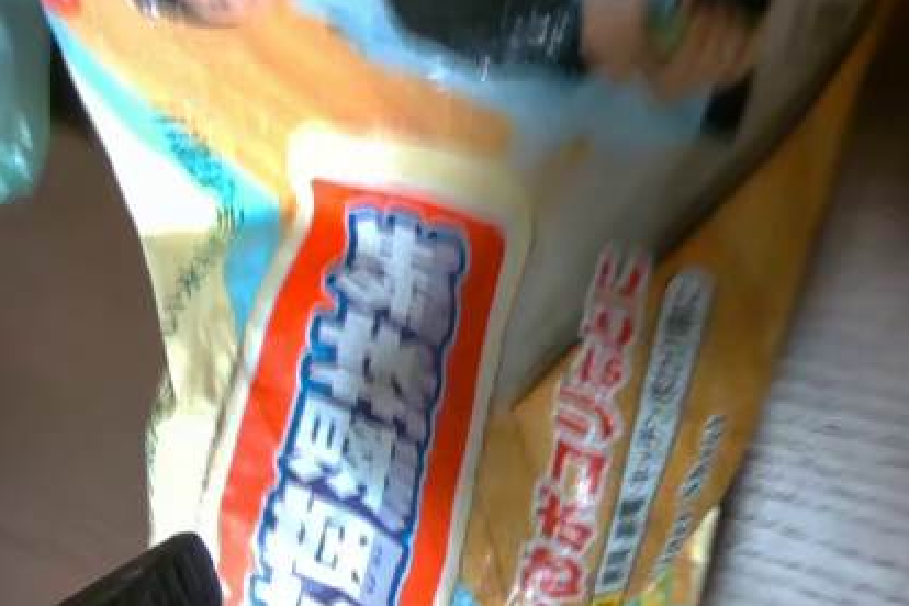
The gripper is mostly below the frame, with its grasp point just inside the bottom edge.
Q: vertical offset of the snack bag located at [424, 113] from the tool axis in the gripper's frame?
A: Up 0.059 m
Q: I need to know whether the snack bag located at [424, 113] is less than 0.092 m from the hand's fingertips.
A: Yes
